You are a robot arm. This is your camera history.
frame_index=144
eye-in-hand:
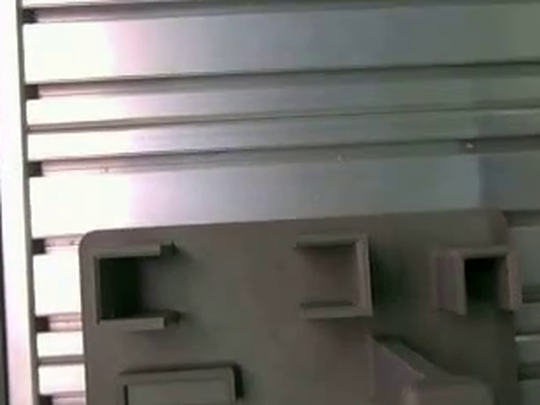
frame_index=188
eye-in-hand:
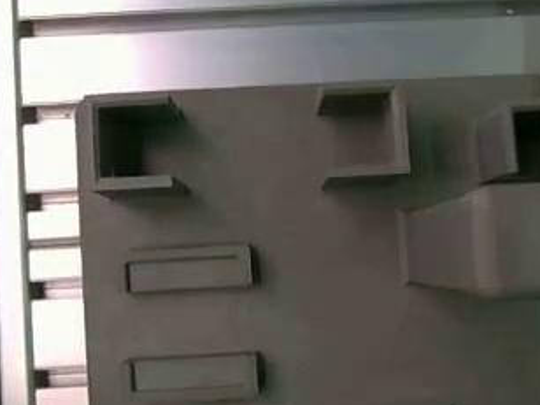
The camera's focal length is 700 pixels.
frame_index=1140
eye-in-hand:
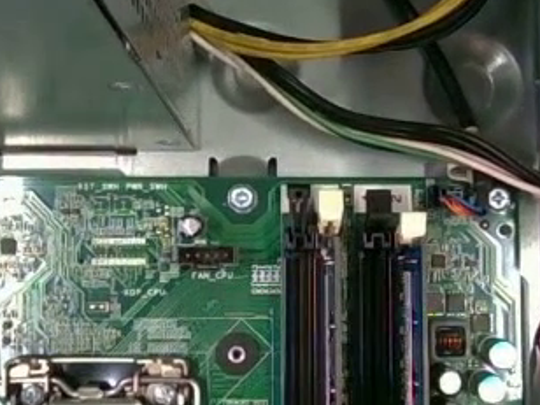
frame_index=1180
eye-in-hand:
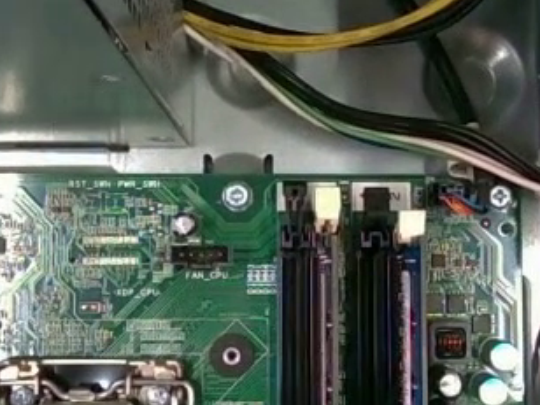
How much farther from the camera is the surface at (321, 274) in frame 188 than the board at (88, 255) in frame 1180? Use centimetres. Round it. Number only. 12
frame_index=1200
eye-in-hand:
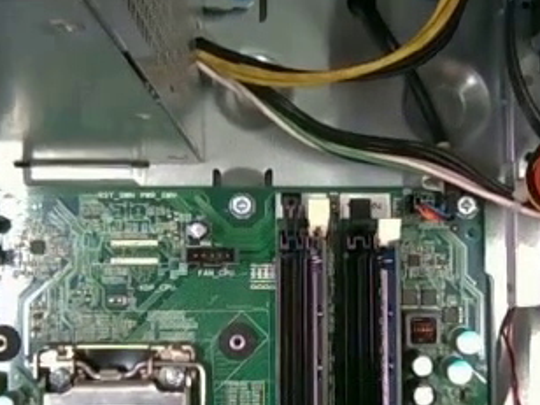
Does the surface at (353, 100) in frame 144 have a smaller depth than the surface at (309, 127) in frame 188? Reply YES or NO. NO
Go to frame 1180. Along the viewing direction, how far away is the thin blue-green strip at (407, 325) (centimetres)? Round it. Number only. 17
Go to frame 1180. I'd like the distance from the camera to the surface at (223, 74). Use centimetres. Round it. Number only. 20
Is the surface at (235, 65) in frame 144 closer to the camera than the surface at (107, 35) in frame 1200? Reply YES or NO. NO
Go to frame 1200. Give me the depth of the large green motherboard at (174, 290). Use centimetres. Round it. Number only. 22
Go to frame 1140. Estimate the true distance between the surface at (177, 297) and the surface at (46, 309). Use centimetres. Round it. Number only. 4
